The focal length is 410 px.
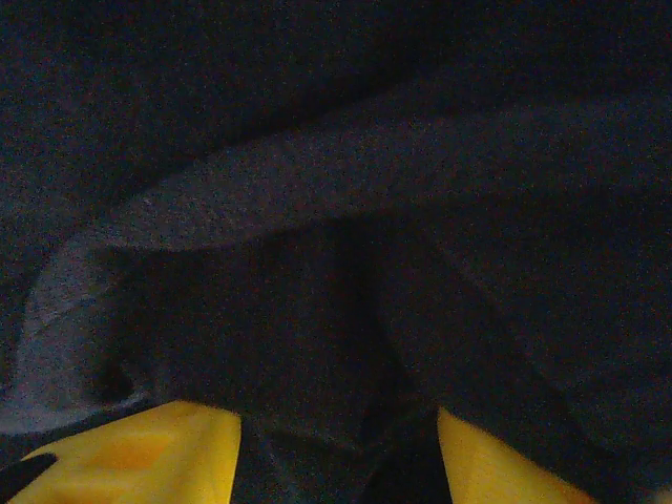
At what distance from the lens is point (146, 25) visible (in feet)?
0.24

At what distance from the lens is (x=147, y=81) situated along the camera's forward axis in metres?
0.08

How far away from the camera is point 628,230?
6.9 cm

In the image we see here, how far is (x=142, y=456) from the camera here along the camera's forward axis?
73 millimetres

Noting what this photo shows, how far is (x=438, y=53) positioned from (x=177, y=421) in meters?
0.08

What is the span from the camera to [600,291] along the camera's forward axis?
68mm

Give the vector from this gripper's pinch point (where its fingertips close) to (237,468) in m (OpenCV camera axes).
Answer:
(-0.023, 0.015, 0.002)

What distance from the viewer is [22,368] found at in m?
0.09

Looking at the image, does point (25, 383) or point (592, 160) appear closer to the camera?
point (592, 160)

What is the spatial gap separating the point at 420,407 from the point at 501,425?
0.02 metres

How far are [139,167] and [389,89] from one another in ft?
0.16

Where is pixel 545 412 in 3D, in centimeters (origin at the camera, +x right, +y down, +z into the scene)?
(3.6, 2.7, 7.0)

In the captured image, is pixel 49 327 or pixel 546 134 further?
pixel 49 327

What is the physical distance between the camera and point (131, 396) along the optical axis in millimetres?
89

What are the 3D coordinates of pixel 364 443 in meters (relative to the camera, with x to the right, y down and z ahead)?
(0.007, 0.038, 0.083)

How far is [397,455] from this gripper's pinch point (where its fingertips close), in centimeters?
1.6

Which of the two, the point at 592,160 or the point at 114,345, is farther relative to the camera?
the point at 114,345

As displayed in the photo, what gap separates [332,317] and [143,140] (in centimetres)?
5.0

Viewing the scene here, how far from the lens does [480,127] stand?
68mm

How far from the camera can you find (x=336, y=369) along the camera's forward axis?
0.267 ft

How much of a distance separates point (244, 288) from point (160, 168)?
2.8 cm

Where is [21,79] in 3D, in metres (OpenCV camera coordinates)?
(-0.058, -0.033, 0.076)

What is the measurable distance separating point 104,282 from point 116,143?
0.03 m

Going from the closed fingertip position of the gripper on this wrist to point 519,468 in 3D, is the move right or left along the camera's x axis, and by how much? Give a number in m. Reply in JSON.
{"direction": "right", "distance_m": 0.026}
